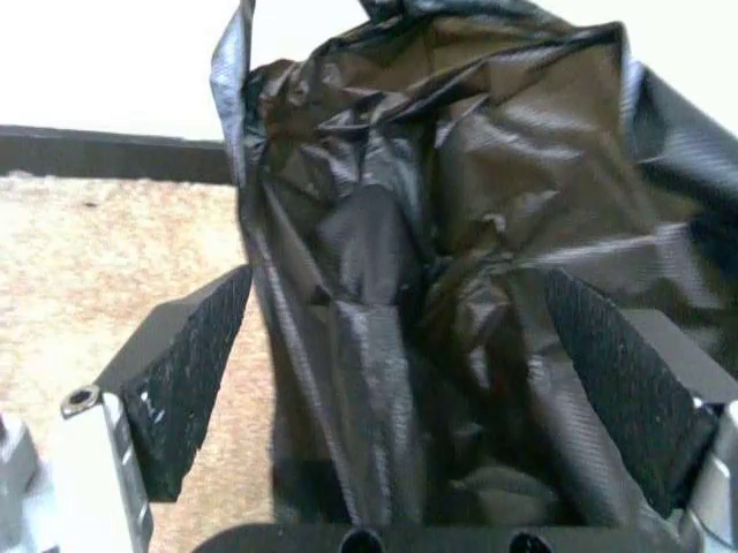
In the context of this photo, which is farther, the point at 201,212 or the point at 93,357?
the point at 201,212

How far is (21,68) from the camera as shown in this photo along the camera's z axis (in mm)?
345

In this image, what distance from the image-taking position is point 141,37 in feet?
1.139

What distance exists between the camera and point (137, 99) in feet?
1.270

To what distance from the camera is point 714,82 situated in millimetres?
519

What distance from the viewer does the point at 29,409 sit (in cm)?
32.1

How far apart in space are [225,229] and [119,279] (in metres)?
0.118

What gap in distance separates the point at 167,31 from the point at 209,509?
333 millimetres

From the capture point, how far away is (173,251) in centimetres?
42.2

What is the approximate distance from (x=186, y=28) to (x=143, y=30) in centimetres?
3.8

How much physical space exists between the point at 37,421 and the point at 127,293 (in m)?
0.112

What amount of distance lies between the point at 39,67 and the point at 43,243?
131 millimetres

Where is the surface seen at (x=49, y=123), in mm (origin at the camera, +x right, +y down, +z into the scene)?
(-331, -121, 384)

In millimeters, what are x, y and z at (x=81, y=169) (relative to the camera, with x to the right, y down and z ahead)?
(-324, -93, 418)

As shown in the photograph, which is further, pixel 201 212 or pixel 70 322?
pixel 201 212

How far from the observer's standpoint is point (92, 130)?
399 millimetres

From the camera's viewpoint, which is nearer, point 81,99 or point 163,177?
point 81,99

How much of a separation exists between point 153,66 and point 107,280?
0.565 feet

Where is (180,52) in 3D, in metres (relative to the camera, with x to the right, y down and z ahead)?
(-0.184, -0.167, 0.364)

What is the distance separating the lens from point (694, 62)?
48.8 cm

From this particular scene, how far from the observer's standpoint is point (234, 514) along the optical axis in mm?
331
